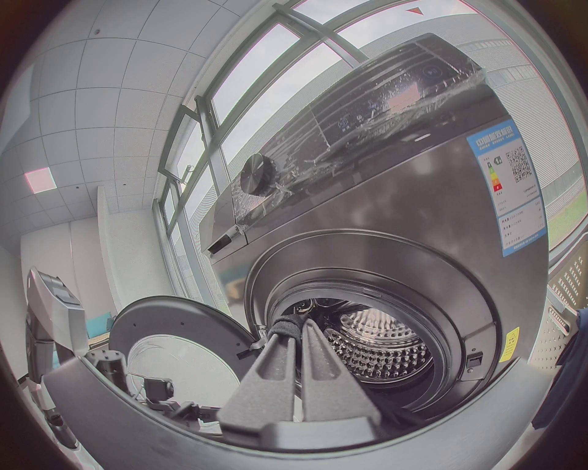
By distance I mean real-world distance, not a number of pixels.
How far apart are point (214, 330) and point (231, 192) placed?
0.937ft

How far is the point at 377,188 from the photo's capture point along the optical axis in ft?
0.443

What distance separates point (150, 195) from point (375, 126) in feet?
14.611

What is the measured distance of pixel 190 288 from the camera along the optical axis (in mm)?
2800

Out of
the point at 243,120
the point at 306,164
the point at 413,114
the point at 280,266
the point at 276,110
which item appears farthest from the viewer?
the point at 243,120

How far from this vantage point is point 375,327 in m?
0.448

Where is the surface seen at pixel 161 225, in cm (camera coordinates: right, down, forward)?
(-316.1, -22.2, 308.4)

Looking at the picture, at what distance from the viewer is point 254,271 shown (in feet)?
0.915

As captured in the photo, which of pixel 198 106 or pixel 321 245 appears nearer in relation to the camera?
pixel 321 245

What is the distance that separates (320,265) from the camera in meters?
0.202

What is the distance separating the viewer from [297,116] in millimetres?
169

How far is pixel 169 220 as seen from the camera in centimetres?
302.6

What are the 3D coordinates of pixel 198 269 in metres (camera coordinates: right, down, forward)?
(-1.555, 0.560, 2.298)

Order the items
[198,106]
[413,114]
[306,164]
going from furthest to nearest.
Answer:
[198,106] > [306,164] > [413,114]

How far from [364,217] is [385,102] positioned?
0.365 feet

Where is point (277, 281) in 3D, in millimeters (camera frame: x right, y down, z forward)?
(-29, 79, 257)

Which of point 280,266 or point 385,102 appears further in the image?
point 280,266

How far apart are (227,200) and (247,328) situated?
30.1cm

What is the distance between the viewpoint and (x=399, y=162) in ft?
0.386

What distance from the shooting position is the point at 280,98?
1.027 meters

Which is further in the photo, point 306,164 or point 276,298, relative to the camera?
point 276,298

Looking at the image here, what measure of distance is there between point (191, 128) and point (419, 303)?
111.34 inches

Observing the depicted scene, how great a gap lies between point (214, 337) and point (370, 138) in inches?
16.43
